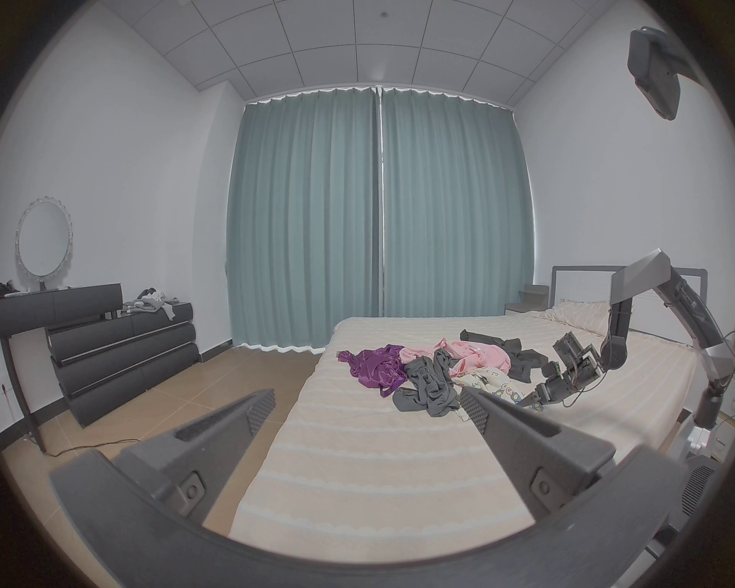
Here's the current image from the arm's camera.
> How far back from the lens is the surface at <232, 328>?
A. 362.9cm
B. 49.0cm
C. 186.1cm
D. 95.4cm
C
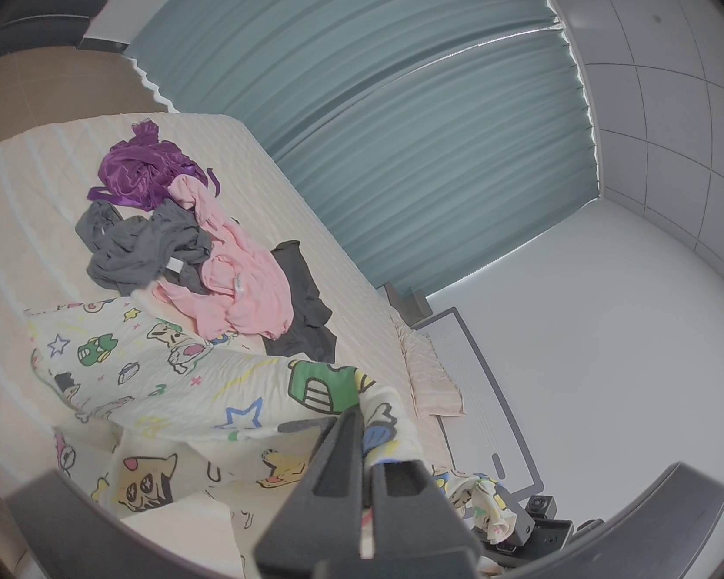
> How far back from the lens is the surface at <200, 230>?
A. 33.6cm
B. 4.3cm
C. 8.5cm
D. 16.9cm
A
